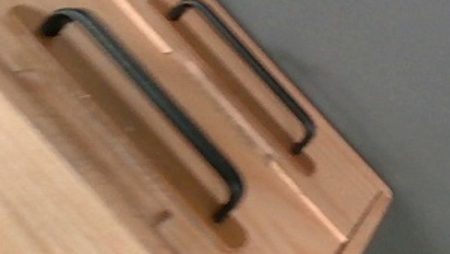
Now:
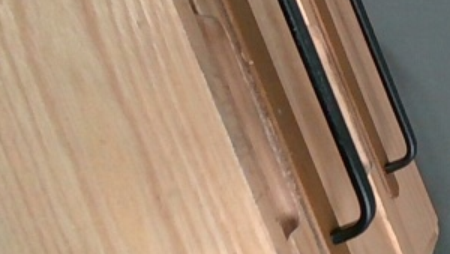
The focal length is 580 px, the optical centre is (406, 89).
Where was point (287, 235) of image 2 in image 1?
[154, 226]
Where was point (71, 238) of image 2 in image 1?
out of view
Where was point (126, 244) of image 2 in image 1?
out of view
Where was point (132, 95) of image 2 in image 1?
out of view
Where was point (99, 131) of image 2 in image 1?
out of view
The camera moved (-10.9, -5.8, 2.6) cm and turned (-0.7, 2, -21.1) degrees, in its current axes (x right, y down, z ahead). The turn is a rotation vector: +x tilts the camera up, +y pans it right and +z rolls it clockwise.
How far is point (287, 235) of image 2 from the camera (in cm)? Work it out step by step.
Same point in image 1: (154, 226)
Lens distortion: small
Corrected for the turn = (154, 226) rotated by (0.7, -2, 21.1) degrees = (99, 116)
Shift in x = 99 - 287 = -188 px
Pixels from centre = 99 - 406 = -307 px
Depth = (focal length * move right - pixels from centre * move ahead) / shift = (580 * (-10.9) - (-307) * 2.6) / (-188) = (-6322 - (-798.2)) / (-188) = -5523.8 / (-188) = 29.4 cm
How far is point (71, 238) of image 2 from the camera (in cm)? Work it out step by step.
Same point in image 1: out of view, so can't triangulate
Estimated depth ~ 29.5 cm
